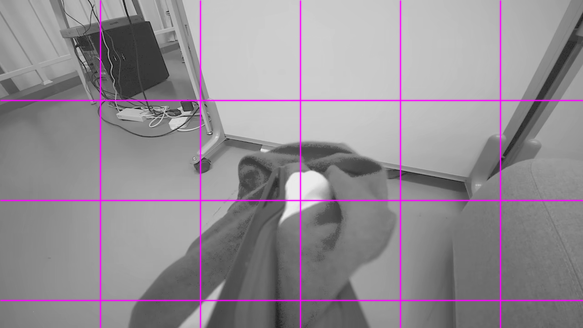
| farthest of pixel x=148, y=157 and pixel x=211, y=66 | Pixel x=148, y=157. |
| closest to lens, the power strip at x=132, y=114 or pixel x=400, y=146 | Pixel x=400, y=146. |
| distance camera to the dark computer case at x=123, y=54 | 151 centimeters. |
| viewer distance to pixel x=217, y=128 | 95 centimeters. |
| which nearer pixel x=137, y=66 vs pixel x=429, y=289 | Pixel x=429, y=289. |
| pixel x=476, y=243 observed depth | 37 centimeters. |
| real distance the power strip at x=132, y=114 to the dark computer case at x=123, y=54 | 52 centimeters. |
